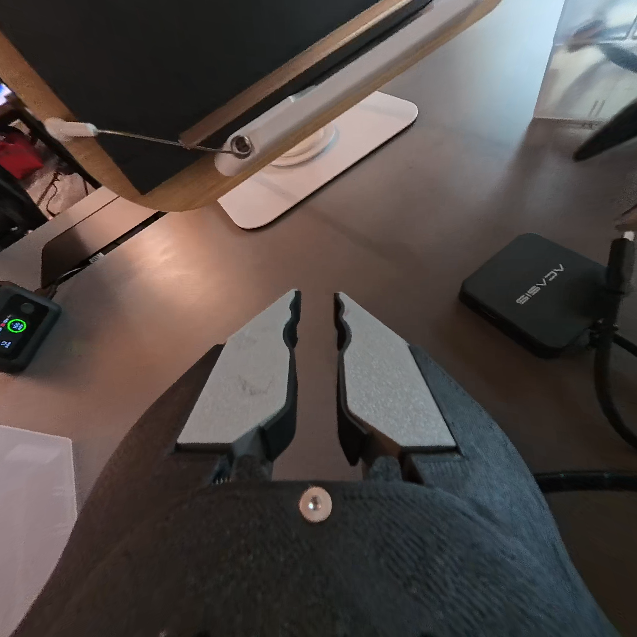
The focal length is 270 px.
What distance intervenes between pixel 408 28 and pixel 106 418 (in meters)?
0.337

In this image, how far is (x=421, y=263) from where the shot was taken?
0.636ft

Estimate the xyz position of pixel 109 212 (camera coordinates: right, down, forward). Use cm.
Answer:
(-28.5, -14.5, 36.4)

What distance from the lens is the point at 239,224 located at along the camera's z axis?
0.878 ft

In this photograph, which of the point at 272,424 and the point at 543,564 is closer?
the point at 543,564

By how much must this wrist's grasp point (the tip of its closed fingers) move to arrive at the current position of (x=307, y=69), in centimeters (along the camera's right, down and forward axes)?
(-0.6, -12.9, 0.3)

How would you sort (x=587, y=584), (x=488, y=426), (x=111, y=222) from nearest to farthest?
(x=488, y=426) < (x=587, y=584) < (x=111, y=222)

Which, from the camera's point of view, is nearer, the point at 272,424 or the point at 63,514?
the point at 272,424

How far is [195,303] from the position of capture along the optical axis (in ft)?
0.778

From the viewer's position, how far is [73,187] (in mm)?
2437

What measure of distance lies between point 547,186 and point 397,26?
0.148 metres

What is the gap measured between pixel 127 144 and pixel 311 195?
6.16 inches

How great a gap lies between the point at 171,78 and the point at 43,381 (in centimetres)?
27.2

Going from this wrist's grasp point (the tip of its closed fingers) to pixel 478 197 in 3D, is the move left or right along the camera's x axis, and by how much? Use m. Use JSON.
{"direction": "right", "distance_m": 0.124}

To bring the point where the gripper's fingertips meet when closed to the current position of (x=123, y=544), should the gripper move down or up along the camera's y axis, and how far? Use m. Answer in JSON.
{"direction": "down", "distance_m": 0.054}

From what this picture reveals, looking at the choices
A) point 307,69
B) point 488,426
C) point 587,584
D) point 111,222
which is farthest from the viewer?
point 111,222

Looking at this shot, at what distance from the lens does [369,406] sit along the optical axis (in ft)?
0.239

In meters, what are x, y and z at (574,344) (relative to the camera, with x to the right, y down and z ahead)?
(0.138, 0.014, 0.144)

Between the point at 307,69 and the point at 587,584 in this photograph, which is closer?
the point at 587,584

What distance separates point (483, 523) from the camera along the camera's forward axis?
0.048m

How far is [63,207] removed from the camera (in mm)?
2279

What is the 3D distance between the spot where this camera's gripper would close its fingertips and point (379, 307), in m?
0.056

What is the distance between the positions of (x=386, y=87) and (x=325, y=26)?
0.696 feet

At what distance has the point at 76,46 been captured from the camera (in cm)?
12.6

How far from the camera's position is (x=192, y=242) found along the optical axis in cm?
28.2

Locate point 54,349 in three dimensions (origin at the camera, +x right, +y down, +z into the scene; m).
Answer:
(-0.257, 0.030, 0.260)

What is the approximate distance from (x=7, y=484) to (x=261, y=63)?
275 mm
